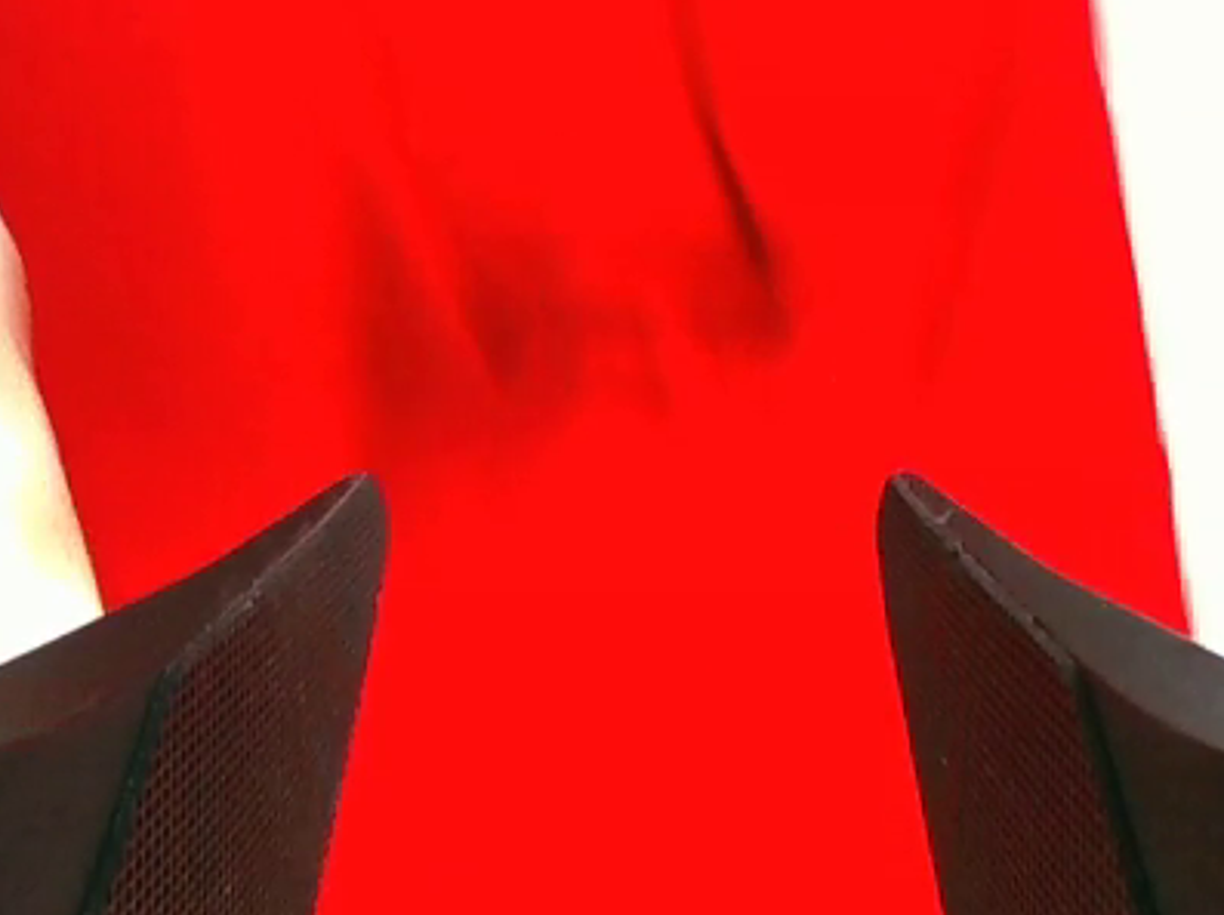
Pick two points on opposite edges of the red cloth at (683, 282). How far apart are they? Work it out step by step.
Real size ~ 24.8 cm
Opposite edges: (43, 381), (1121, 215)
Size in the image = sqrt((1121 - 43)**2 + (381 - 215)**2) = 1091 px
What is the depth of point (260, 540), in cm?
12.2
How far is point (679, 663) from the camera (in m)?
0.28
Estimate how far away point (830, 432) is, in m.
0.28
